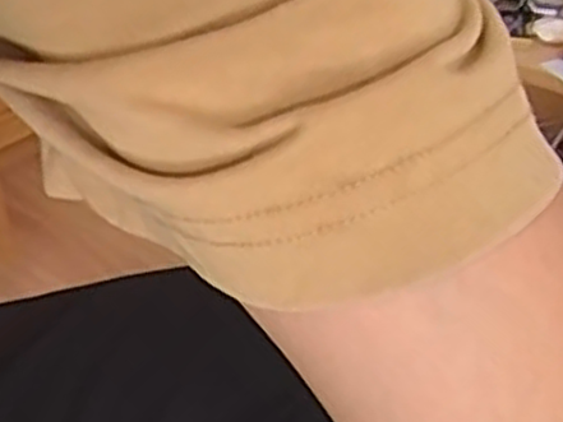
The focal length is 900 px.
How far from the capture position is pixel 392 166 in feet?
0.53

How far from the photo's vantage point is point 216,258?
18.0cm

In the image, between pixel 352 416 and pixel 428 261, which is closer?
pixel 428 261

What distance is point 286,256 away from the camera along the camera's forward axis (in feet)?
0.56

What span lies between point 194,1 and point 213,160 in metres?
0.03

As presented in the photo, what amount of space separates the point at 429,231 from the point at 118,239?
0.35 meters

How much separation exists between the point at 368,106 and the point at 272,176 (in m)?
0.02

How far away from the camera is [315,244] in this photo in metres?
0.17

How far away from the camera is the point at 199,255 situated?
18.7 centimetres

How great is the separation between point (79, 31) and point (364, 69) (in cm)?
5.2

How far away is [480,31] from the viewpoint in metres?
0.18

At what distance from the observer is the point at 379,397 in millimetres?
173

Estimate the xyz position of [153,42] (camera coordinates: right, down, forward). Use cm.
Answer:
(-2.3, -3.0, 16.3)

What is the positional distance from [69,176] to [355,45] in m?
0.10

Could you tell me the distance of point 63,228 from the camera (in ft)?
1.60

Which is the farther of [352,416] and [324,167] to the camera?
[352,416]

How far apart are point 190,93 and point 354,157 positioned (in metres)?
0.03

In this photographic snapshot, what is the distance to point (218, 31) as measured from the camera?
0.529 feet

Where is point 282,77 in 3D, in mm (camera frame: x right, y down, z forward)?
(0, -24, 164)

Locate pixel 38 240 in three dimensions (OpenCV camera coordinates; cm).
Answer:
(-13.2, 1.6, 48.9)
